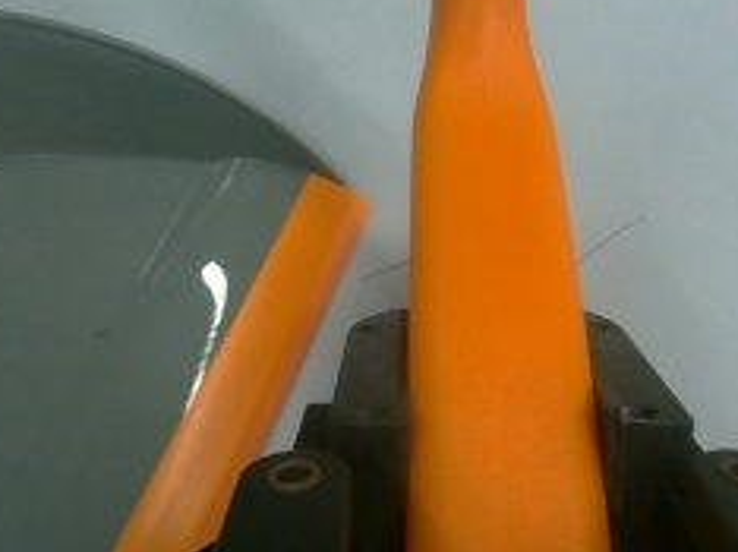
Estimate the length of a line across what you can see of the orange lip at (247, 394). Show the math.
True span: about 1.8 cm
Edge pixels: (207, 373), (279, 411)
Span in the image = sqrt((279 - 207)^2 + (411 - 373)^2) = 81 px
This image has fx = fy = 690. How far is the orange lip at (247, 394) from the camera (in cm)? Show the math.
Depth = focal length * true span / span in the image = 690 * 1.8 / 81 = 15.3 cm
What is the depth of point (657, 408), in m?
0.079
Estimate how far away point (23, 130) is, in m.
0.181
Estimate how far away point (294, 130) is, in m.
0.186
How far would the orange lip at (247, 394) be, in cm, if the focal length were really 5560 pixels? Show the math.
Depth = focal length * true span / span in the image = 5560 * 1.8 / 81 = 123.6 cm
